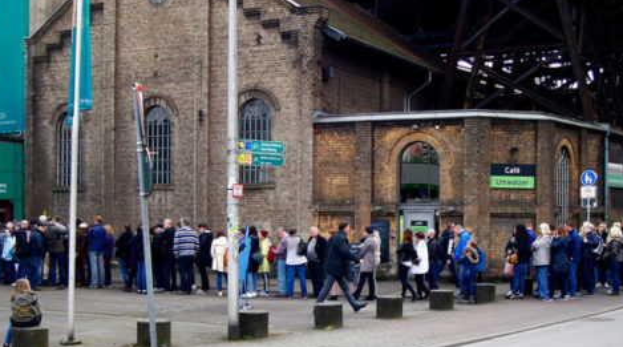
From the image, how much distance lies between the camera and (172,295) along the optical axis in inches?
796

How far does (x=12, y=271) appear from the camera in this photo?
22.8 m

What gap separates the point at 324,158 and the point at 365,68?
4.85 meters

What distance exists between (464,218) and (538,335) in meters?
9.62

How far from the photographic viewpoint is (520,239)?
755 inches

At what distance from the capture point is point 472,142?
76.4ft

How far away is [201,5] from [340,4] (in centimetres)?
990

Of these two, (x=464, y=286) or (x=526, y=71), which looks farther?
(x=526, y=71)

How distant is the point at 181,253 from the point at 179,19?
10359mm

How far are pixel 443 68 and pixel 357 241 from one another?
36.2 ft

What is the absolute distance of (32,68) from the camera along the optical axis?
1207 inches

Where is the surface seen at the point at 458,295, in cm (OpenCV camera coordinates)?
(347, 287, 1979)

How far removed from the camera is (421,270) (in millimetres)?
18658

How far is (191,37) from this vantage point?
27655 millimetres

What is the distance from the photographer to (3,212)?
30.3 meters

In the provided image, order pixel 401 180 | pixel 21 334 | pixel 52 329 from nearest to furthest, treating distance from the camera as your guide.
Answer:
pixel 21 334, pixel 52 329, pixel 401 180

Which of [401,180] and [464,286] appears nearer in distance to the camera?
[464,286]

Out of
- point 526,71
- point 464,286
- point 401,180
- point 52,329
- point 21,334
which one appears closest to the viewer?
point 21,334

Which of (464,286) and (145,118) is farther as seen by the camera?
(145,118)

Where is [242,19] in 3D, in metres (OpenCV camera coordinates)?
(-2.14, -4.78, 26.60)

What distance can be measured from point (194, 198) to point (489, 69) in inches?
423

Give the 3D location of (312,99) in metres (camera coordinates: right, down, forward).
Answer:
(0.04, -2.22, 25.42)

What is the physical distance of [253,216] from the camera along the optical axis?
26042 mm
